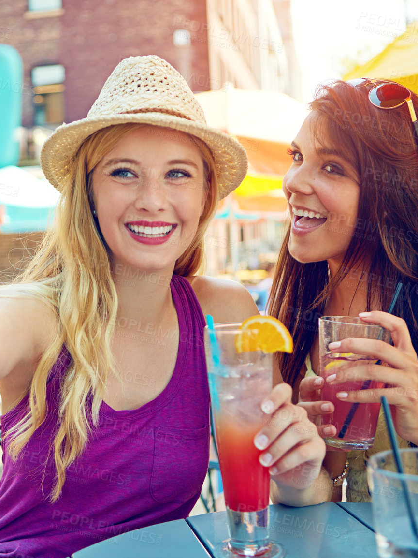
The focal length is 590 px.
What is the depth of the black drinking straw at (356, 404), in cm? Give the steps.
Opposite edges: (401, 282), (342, 437)
Real size ≈ 41.5 cm
Size in pixels = √((401 − 342)² + (437 − 282)²) = 166 px
Distance from the camera = focal length × real size ÷ size in pixels = 590 × 41.5 ÷ 166 = 147.5 cm
